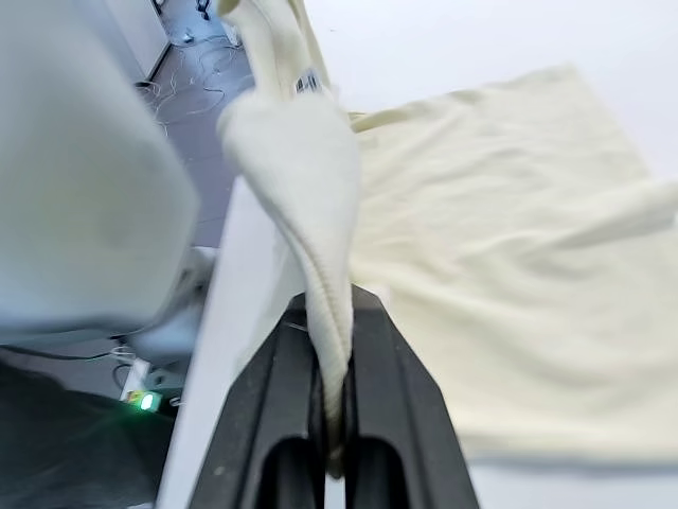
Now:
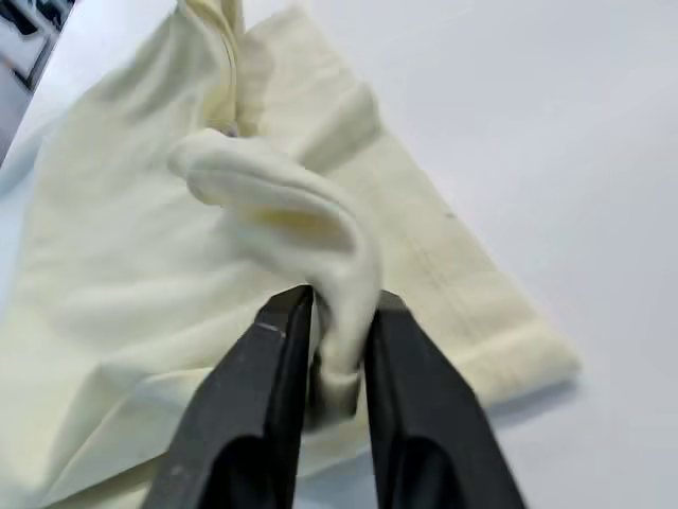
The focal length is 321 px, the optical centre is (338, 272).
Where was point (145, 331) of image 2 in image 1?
[437, 318]
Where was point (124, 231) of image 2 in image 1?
[392, 228]
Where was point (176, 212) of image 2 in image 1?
[446, 226]
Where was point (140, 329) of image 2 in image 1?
[431, 315]
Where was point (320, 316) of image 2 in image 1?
moved
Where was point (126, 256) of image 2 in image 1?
[400, 250]
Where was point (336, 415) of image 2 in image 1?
on the gripper
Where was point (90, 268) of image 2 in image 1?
[364, 251]
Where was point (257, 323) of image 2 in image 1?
on the gripper
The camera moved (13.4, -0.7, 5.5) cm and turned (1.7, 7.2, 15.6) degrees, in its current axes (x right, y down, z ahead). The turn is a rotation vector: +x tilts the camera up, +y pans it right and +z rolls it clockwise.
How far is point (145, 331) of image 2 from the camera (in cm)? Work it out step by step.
Same point in image 1: (437, 318)
Lens distortion: small
Without the rotation = (437, 318) rotated by (-1.7, -7.2, -15.6) degrees = (405, 304)
Parallax in x = 405 − 145 = 260 px
Pixels from centre = 405 − 338 = 67 px
Depth = (focal length × move right − pixels from centre × move ahead) ÷ parallax = (321 × 13.4 − 67 × 5.5) ÷ 260 = (4301.4 − 368.5) ÷ 260 = 3932.9 ÷ 260 = 15.1 cm
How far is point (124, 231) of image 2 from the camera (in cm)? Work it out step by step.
Same point in image 1: (392, 228)
Lens distortion: small
Without the rotation = (392, 228) rotated by (-1.7, -7.2, -15.6) degrees = (339, 231)
Parallax in x = 339 − 124 = 215 px
Pixels from centre = 339 − 338 = 1 px
Depth = (focal length × move right − pixels from centre × move ahead) ÷ parallax = (321 × 13.4 − 1 × 5.5) ÷ 215 = (4301.4 − 5.5) ÷ 215 = 4295.9 ÷ 215 = 20.0 cm
